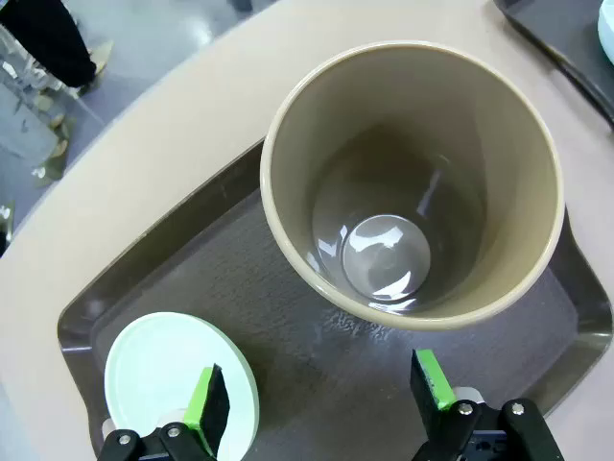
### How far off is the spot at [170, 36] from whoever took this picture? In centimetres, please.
140.0

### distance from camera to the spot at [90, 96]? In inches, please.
53.8

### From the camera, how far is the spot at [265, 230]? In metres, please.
0.258

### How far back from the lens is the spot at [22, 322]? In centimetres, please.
26.3

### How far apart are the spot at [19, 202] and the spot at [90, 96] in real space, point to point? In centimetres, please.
62.4

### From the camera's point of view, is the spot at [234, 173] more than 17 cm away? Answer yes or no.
Yes.

